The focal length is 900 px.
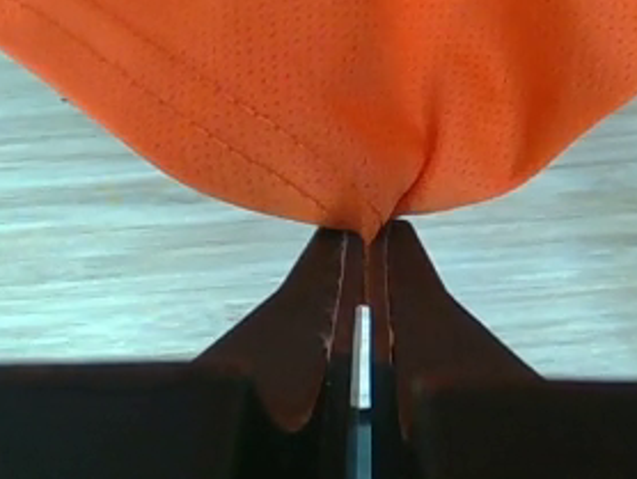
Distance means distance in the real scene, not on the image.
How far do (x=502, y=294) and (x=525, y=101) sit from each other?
55 millimetres

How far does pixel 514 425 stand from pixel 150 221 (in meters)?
0.157

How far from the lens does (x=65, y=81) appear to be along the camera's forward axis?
0.154m

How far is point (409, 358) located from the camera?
90 mm

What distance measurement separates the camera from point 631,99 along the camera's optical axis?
0.537ft

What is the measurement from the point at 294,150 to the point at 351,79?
16mm

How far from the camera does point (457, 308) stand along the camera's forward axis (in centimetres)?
10.5

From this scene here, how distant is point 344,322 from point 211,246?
92mm

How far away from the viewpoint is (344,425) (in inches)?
3.01

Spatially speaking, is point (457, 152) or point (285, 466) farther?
point (457, 152)

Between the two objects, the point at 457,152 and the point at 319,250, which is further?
the point at 457,152

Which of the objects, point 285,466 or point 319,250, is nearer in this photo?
point 285,466

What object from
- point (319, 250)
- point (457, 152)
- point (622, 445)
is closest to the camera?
point (622, 445)

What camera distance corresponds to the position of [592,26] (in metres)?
0.142

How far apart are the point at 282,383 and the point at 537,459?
0.167ft

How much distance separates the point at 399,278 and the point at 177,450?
8.2 cm

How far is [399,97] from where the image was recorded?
0.149 metres

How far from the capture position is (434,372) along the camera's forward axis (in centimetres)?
8.7

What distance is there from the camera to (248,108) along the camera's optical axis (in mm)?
150

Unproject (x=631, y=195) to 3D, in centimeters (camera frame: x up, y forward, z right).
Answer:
(0.9, 17.7, 6.3)

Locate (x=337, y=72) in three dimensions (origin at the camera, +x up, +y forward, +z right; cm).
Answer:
(2.8, 14.6, 0.3)

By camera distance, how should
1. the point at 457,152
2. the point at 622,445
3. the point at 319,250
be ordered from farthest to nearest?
the point at 457,152 > the point at 319,250 > the point at 622,445

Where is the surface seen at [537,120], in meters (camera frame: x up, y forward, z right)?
(0.021, 0.152, 0.038)
